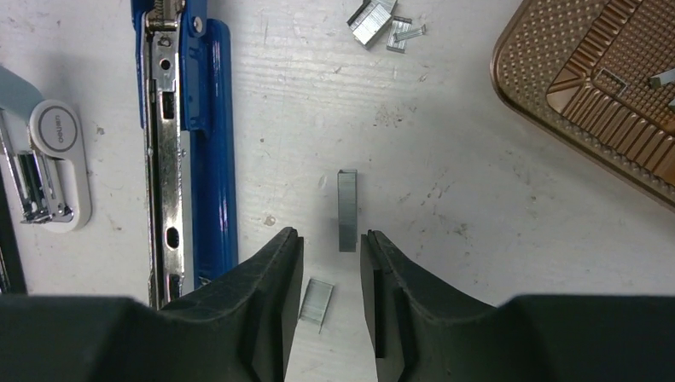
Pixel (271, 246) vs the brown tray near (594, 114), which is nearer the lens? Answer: pixel (271, 246)
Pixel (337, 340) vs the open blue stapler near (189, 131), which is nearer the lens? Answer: open blue stapler near (189, 131)
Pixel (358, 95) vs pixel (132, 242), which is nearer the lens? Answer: pixel (358, 95)
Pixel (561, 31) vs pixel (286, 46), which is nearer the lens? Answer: pixel (561, 31)
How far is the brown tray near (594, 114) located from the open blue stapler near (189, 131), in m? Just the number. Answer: 0.166
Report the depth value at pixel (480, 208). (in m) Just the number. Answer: 0.169
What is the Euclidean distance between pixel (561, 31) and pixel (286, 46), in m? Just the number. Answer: 0.106
